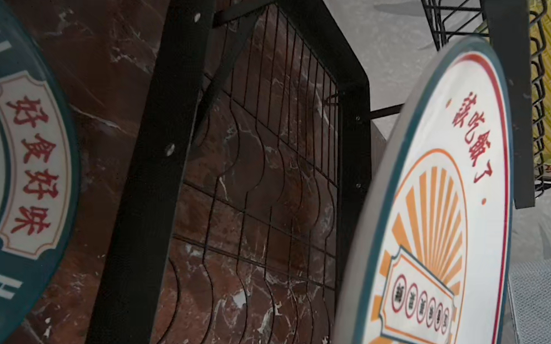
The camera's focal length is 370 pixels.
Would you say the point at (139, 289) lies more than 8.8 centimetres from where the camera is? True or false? true
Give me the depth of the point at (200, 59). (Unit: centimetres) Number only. 25.2
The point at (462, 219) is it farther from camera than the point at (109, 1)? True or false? false
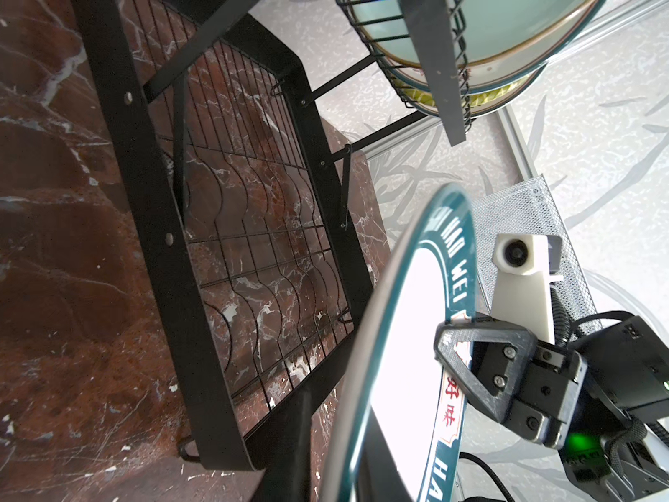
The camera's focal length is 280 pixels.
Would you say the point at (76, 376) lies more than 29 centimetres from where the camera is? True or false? false
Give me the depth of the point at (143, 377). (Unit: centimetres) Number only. 20.6
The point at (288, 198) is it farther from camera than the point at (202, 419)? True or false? true
